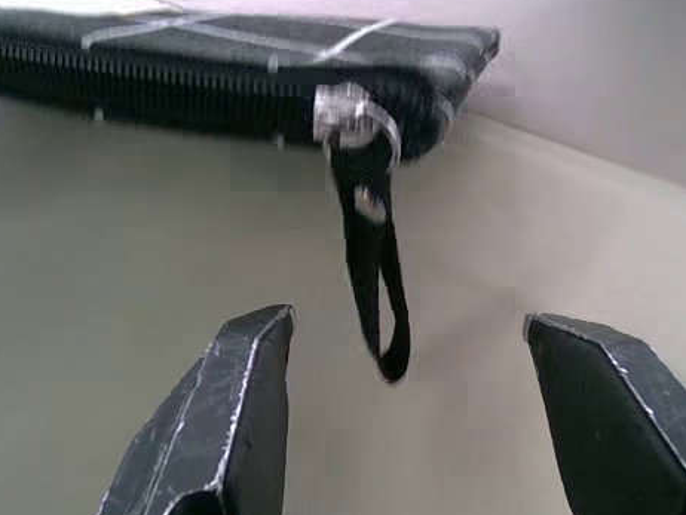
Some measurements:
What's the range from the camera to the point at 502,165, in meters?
About 0.184 m

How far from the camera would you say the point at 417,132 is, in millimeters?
About 105 mm

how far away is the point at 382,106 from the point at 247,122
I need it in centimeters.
About 2.5 cm

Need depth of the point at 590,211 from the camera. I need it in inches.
About 6.7 in

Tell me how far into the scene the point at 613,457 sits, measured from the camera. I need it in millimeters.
About 68 mm

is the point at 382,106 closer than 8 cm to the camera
Nope

